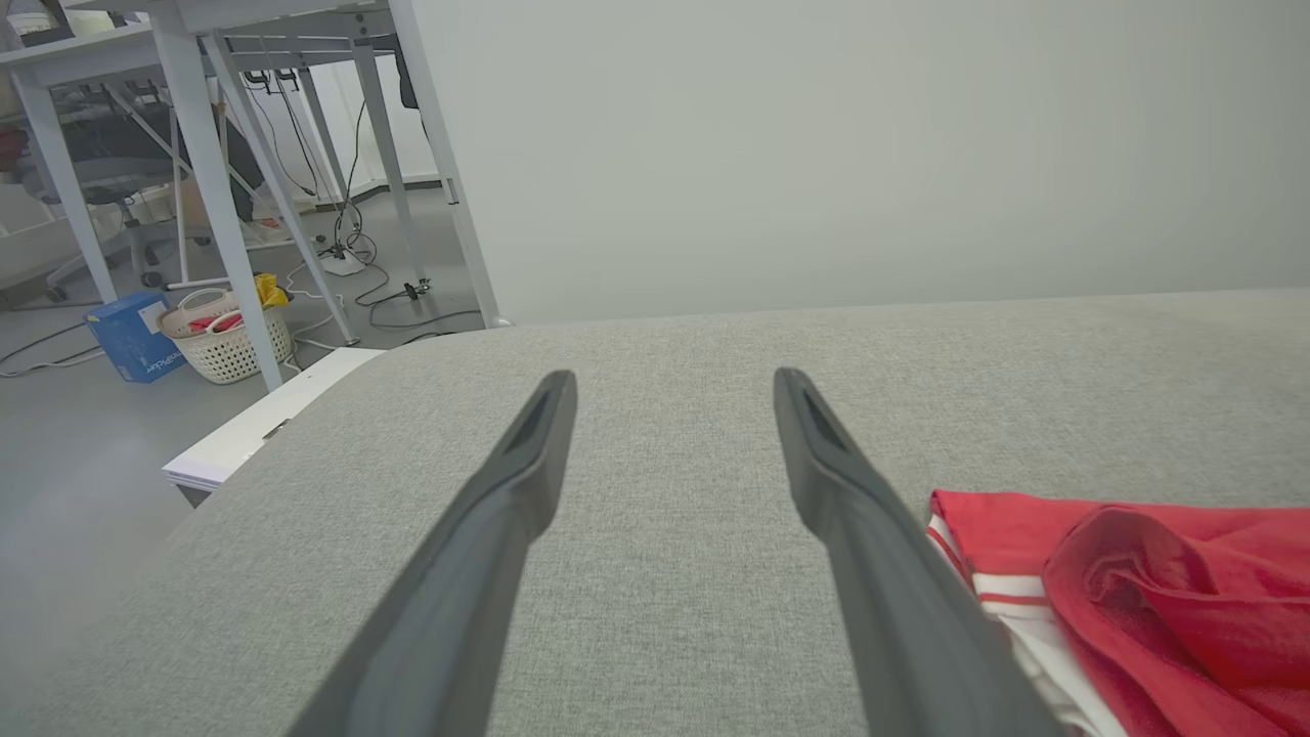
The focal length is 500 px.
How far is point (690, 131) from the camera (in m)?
0.593
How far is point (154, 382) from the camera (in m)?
1.361
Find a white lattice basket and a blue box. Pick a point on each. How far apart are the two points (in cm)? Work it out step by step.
White lattice basket: at (219, 343), depth ~ 118.7 cm
Blue box: at (132, 332), depth ~ 127.0 cm
Offset across the image ~ 33.3 cm
Depth offset = 127.0 - 118.7 = 8.3 cm
Distance = sqrt(offset across the image**2 + depth offset**2) = sqrt(33.3**2 + 8.3**2) = 34.3 cm
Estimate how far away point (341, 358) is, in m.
0.915
